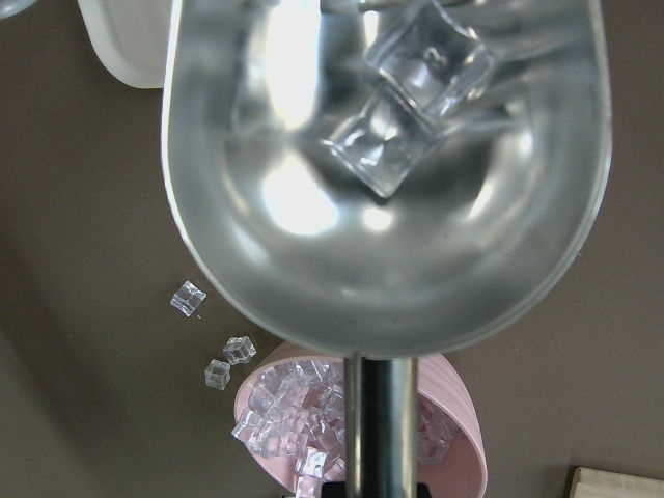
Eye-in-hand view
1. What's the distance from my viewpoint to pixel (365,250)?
Approximately 11.6 cm.
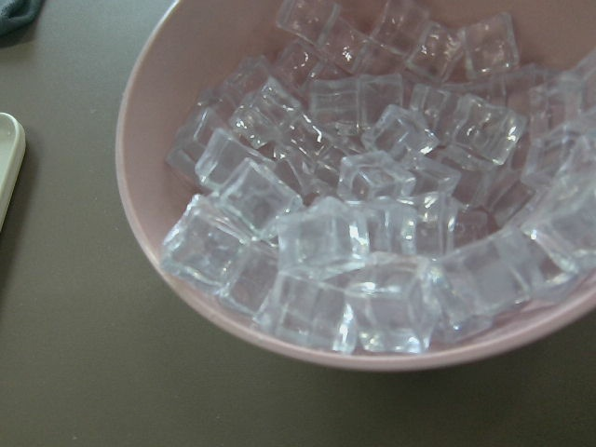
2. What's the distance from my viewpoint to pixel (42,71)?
Approximately 35.3 cm.
